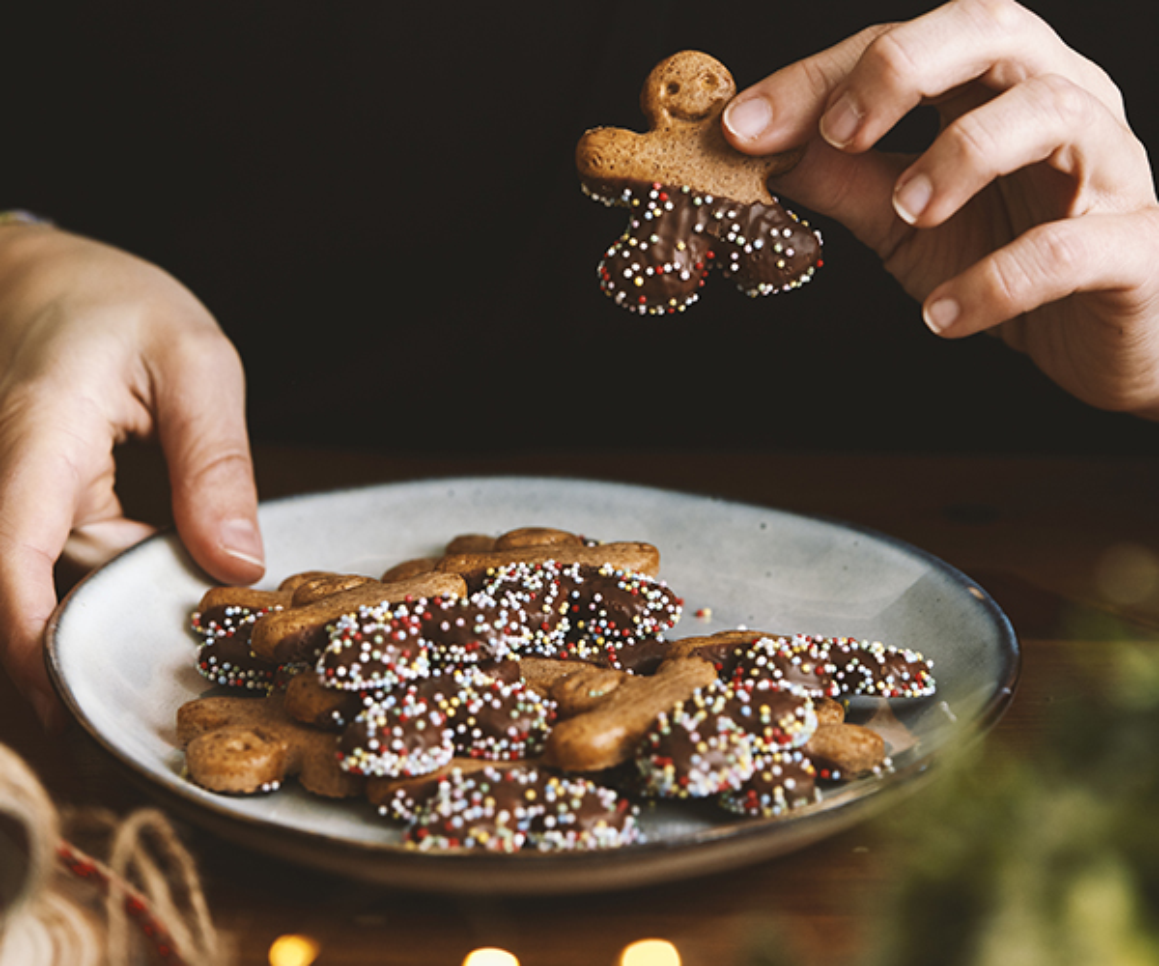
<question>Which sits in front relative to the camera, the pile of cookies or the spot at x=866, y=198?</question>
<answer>pile of cookies</answer>
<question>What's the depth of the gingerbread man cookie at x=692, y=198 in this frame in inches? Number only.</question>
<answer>16.7</answer>
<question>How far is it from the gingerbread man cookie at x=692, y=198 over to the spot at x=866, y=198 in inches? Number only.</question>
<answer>3.7</answer>
